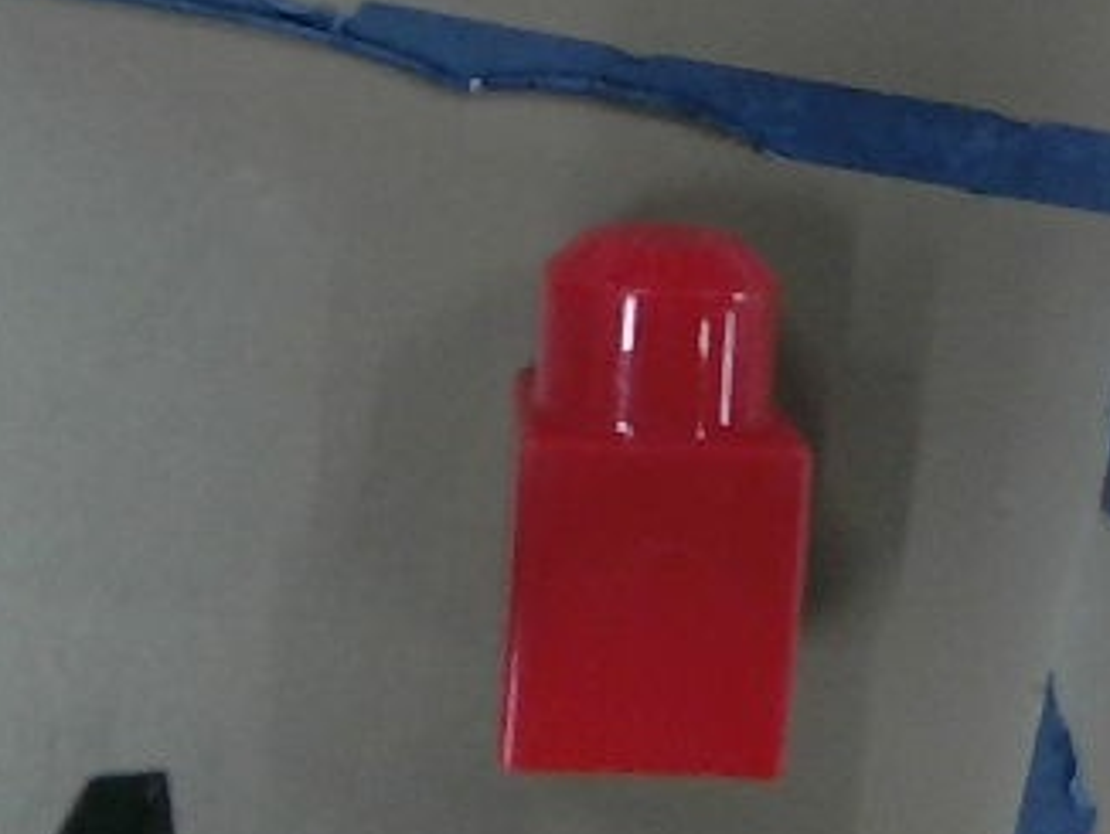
**Question:** What's the grasp width for the red block?
**Answer:** 3.0 cm

**Question:** Please tell me how long the red block is.
**Answer:** 5.9 cm

**Question:** Tell me the distance from the viewpoint to the red block.
**Answer:** 16.6 cm

